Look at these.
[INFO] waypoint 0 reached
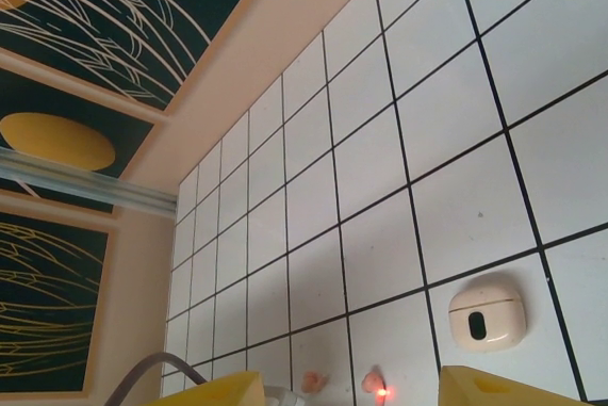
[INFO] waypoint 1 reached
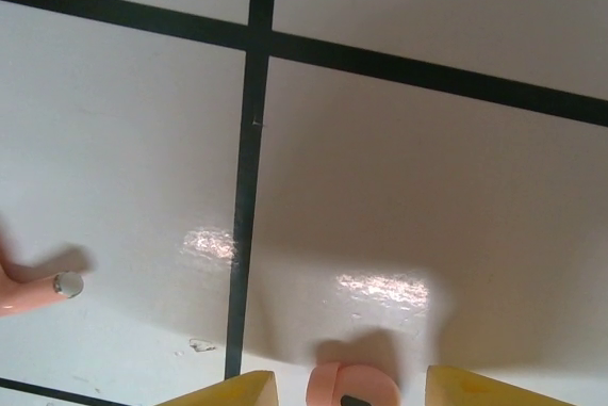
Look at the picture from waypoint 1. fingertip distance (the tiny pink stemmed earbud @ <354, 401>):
0.2 centimetres
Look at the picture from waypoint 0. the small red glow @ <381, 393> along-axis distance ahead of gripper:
19.5 centimetres
